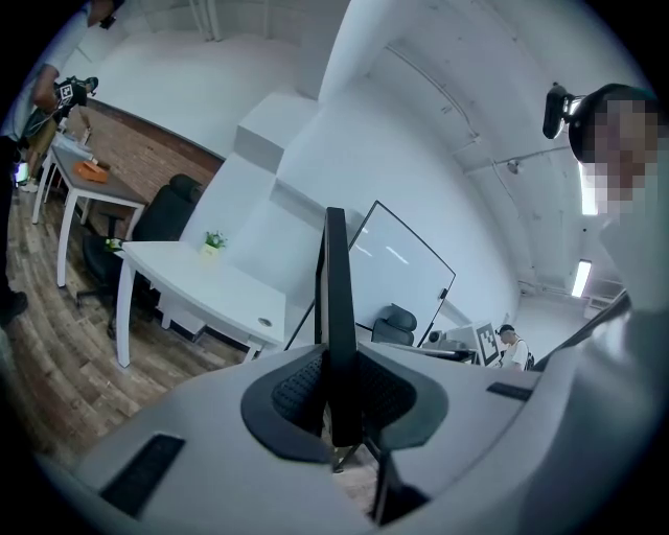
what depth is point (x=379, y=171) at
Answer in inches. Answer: 49.1 inches
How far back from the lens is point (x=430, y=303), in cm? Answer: 137.1 centimetres
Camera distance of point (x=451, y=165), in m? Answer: 1.467 metres
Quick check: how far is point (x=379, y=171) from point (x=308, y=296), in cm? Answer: 126.4 centimetres
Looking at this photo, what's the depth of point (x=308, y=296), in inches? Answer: 52.9 inches
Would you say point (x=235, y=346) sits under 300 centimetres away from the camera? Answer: yes
